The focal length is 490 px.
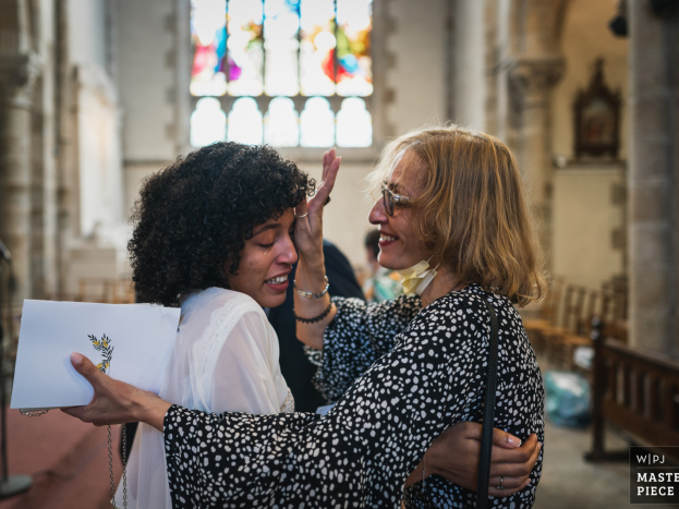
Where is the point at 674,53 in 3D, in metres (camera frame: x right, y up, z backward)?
(2.05, 1.23, -3.08)

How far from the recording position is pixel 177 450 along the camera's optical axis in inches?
33.7

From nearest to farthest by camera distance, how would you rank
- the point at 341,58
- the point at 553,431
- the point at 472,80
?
1. the point at 553,431
2. the point at 472,80
3. the point at 341,58

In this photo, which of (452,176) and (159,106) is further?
(159,106)

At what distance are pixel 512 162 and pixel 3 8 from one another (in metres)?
7.25

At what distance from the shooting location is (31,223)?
652 cm

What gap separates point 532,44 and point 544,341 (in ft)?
12.2

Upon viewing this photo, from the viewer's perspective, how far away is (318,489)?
2.68 ft

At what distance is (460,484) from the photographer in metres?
0.99

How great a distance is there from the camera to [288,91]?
978cm

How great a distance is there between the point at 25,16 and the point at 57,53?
2.52 feet

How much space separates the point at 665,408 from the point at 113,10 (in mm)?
10362

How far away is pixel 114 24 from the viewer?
9248mm

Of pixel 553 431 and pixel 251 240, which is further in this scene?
pixel 553 431

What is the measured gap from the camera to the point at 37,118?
6.57 meters

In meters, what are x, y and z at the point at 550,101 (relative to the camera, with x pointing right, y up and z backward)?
(2.67, 1.93, -6.30)

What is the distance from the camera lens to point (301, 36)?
969cm

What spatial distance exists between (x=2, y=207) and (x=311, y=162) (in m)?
5.29

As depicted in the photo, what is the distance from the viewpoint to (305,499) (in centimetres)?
82

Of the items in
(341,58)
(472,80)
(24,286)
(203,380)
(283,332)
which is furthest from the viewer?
(341,58)

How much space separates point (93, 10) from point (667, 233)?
918 cm

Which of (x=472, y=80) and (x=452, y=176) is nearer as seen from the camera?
(x=452, y=176)

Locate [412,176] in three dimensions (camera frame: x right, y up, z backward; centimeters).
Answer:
(16, 18, -111)
